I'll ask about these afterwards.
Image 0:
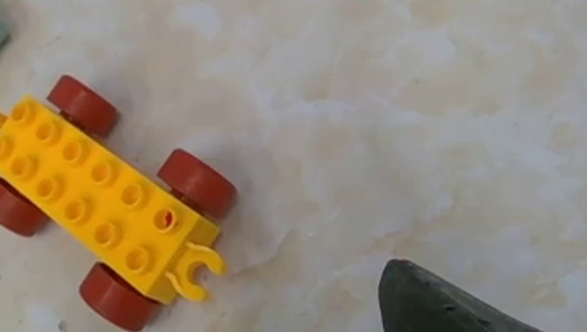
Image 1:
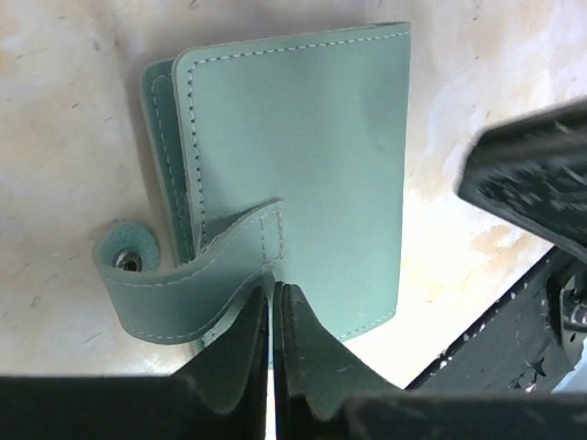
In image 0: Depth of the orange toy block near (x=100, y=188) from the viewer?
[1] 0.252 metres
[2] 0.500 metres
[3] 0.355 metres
1
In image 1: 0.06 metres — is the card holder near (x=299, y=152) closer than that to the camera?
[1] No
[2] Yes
1
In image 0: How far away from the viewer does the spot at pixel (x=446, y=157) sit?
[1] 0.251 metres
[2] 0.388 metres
1
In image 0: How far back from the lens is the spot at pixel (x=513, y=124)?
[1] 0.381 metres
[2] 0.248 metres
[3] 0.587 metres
2
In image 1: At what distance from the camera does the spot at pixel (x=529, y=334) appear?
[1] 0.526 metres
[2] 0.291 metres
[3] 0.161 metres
2
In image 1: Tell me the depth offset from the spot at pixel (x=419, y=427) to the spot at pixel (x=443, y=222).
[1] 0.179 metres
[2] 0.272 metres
1
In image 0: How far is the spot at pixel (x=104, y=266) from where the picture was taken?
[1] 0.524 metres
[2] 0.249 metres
2
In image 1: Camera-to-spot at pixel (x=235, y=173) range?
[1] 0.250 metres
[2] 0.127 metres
2
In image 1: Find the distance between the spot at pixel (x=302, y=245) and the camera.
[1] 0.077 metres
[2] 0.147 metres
2
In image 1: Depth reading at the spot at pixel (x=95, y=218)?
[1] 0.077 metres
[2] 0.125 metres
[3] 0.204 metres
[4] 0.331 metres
2
